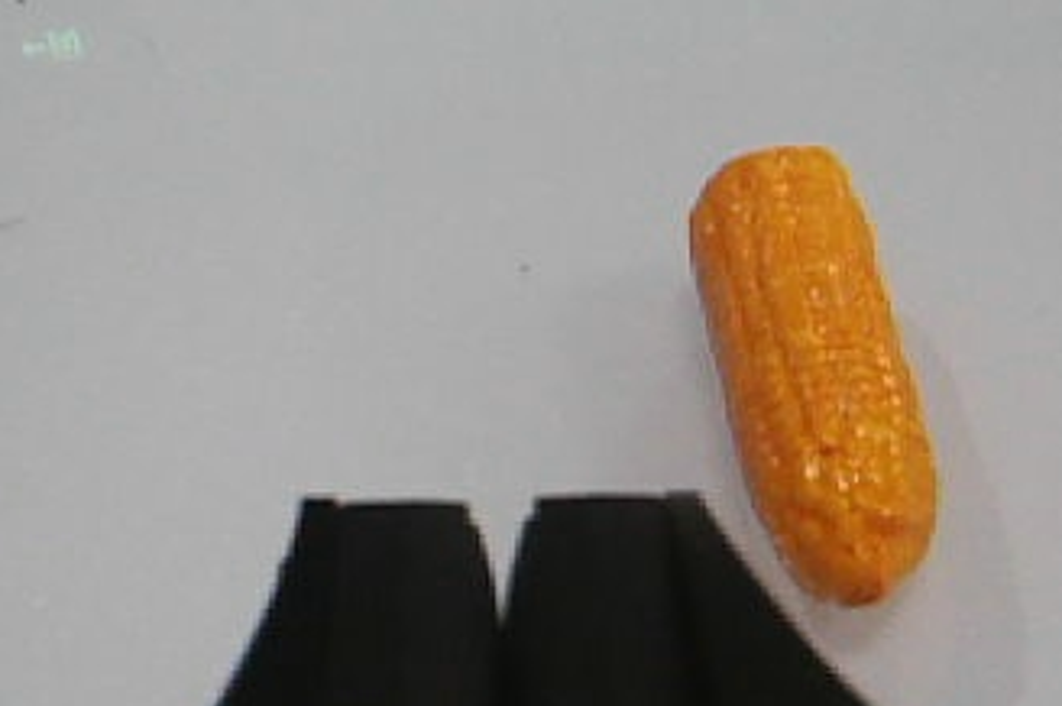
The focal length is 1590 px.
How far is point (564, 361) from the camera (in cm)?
41.6
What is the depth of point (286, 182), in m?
0.533
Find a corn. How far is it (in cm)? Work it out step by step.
Pixel: (824, 403)
Edges: (727, 397), (900, 355)
Size in pixels = sqrt((900 - 727)**2 + (397 - 355)**2) = 178 px
Physical size ~ 3.7 cm
Depth = focal length * physical size / size in pixels = 1590 * 3.7 / 178 = 33.1 cm
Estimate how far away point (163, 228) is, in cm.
52.6
